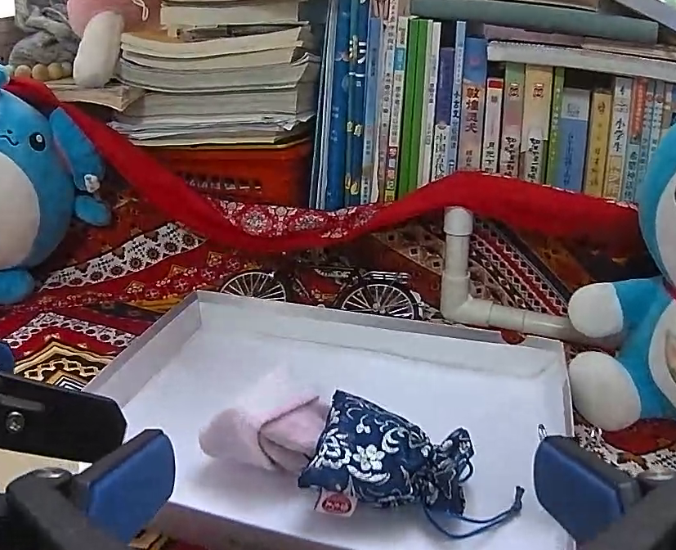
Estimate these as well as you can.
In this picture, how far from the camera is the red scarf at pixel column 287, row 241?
53.5 cm.
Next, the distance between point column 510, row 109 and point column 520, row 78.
3.0 cm.
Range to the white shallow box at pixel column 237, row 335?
49.7 cm.
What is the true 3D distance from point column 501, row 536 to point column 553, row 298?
28.2 cm.
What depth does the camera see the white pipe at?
52.2 cm.
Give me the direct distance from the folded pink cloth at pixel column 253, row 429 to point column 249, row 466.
4.3 cm.
